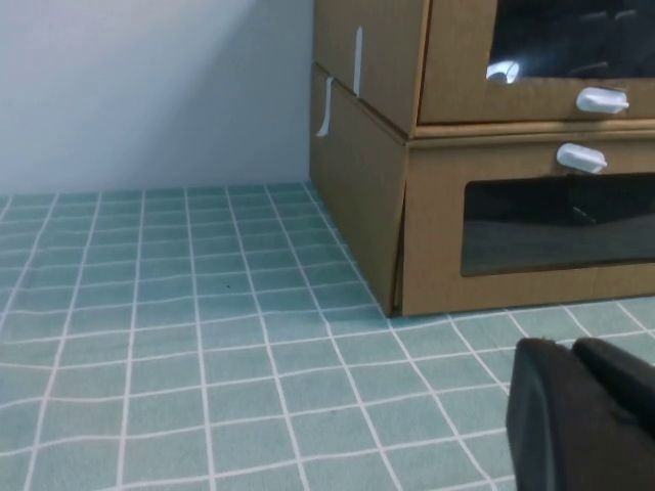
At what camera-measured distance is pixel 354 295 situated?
1.701 feet

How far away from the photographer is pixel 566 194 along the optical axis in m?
0.487

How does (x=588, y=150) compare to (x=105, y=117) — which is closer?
(x=588, y=150)

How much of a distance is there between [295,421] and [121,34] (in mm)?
484

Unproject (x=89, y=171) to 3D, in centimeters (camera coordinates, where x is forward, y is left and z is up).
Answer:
(71.8, 26.6, 9.6)

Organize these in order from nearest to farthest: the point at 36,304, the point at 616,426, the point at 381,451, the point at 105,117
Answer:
1. the point at 616,426
2. the point at 381,451
3. the point at 36,304
4. the point at 105,117

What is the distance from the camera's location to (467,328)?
476mm

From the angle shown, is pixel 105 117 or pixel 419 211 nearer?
pixel 419 211

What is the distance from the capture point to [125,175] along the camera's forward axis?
0.729 meters

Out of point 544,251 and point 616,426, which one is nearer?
point 616,426

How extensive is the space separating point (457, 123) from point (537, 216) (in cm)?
12.1

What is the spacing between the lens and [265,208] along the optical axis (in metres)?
0.690

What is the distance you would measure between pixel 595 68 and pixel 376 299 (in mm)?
235

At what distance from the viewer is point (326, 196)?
678 mm

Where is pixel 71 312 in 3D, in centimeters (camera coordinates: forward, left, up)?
(48.0, 19.2, -4.5)

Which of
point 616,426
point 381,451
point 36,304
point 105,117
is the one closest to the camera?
point 616,426

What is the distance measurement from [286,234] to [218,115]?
0.193 metres

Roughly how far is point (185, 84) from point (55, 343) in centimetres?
36.3

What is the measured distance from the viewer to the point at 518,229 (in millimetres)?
490

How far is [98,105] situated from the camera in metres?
0.690

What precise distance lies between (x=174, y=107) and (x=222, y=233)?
0.600ft

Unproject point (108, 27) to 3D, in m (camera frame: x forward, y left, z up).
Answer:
(0.658, 0.223, 0.239)

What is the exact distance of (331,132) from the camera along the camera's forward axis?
2.094ft
